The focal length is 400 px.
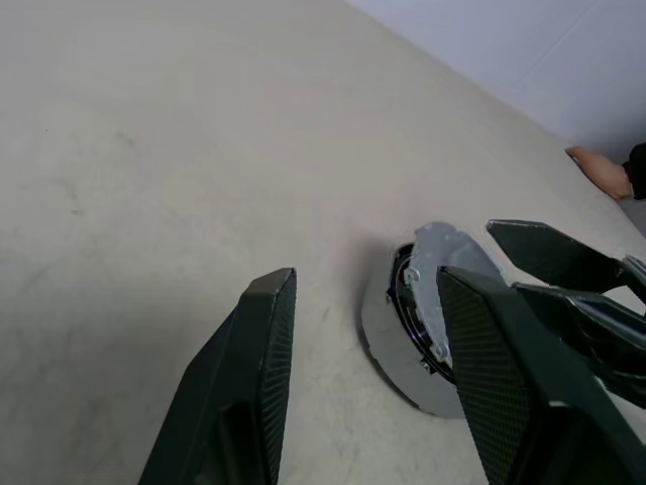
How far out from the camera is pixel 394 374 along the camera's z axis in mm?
163

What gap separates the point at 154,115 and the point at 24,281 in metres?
0.112

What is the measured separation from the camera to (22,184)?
0.466 ft

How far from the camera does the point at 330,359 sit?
16.2 cm

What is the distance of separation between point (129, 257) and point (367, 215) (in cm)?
14.3

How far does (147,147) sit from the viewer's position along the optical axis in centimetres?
18.6

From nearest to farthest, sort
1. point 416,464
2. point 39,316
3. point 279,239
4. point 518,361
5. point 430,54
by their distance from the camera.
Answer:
1. point 518,361
2. point 39,316
3. point 416,464
4. point 279,239
5. point 430,54

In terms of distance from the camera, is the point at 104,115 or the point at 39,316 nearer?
the point at 39,316

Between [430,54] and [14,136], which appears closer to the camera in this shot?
[14,136]

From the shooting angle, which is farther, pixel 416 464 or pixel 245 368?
pixel 416 464

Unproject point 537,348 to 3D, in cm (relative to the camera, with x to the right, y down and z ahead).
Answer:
(3.5, 1.7, 6.4)

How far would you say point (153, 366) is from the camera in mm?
124

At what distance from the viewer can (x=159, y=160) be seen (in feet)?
0.607

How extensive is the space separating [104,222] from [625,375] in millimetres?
191

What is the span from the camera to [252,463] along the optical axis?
65 mm

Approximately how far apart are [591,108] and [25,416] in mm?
1032

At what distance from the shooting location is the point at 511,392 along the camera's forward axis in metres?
0.064

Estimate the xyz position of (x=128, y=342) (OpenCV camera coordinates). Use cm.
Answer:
(-6.2, 3.2, 12.5)

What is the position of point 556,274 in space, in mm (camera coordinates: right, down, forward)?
(127, 18, 217)

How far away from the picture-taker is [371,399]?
6.31 inches

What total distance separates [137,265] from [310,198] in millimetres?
108

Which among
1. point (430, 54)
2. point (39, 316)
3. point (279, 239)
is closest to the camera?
point (39, 316)

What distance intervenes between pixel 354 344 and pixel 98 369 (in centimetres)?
10.0
